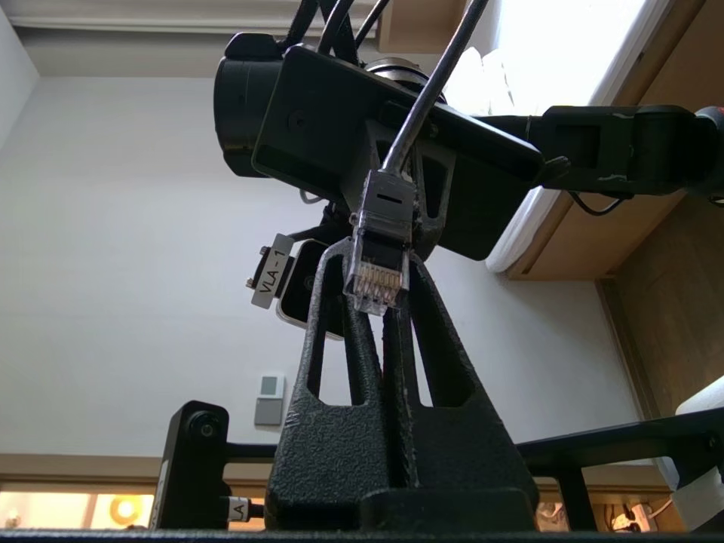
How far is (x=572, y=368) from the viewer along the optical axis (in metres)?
1.69

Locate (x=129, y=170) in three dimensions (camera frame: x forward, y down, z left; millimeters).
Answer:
(2082, -443, 1026)

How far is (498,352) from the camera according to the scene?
5.566 feet

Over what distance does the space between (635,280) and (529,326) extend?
39.5 cm

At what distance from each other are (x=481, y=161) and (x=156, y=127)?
2365 millimetres

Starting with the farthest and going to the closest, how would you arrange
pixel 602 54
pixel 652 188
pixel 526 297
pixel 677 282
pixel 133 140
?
1. pixel 133 140
2. pixel 526 297
3. pixel 677 282
4. pixel 602 54
5. pixel 652 188

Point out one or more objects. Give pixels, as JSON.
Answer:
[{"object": "ethernet cable", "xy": [429, 98]}]

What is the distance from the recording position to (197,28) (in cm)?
228.2

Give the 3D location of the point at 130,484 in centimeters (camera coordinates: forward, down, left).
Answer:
(142.5, 64.5, 70.3)

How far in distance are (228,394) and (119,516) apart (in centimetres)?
52.9

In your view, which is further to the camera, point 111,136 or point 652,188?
point 111,136

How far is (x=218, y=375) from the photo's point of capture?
1.60 m

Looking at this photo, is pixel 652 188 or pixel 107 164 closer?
pixel 652 188

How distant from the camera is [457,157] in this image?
8.10 inches

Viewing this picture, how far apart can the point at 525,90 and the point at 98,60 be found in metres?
2.08

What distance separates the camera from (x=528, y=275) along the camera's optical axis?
6.020 feet

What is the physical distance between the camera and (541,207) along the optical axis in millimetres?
1537

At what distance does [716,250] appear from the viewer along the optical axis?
1413 mm
